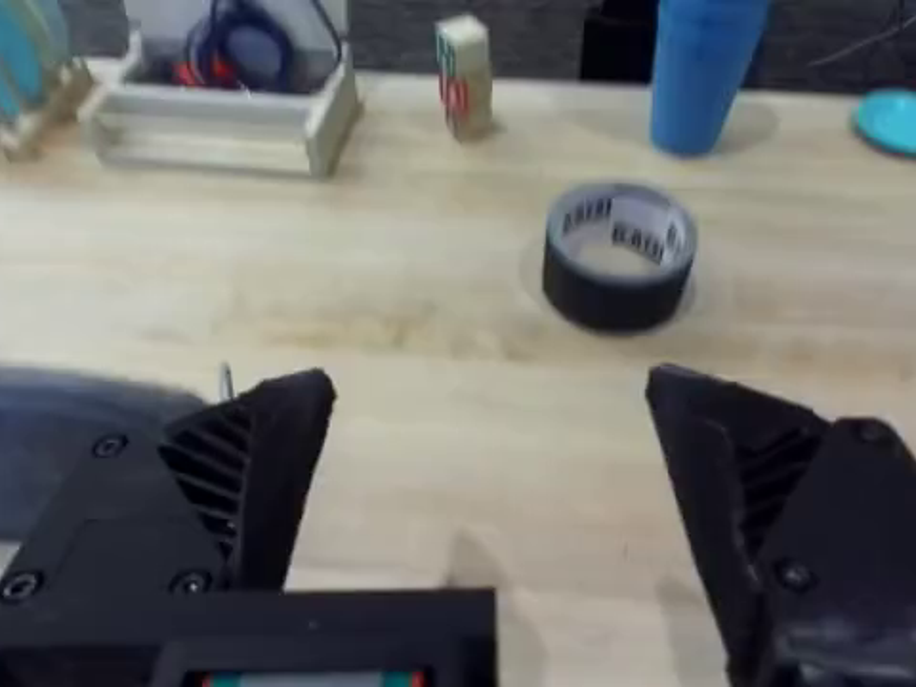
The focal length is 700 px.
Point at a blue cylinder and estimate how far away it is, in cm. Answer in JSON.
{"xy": [708, 35], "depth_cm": 46.7}
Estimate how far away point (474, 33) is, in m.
0.504
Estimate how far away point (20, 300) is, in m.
0.461
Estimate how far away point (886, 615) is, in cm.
10.1
